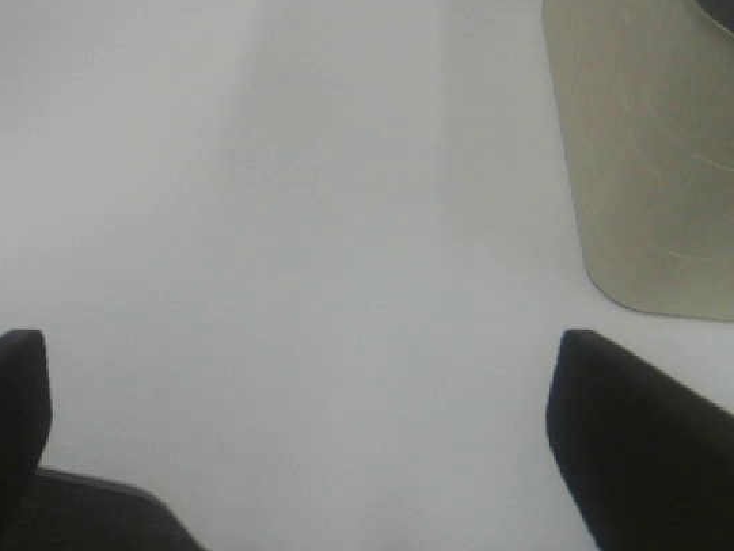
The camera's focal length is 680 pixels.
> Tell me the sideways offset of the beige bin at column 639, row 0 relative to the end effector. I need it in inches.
6.7 inches right
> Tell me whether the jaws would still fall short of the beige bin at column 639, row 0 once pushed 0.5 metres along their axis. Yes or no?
no
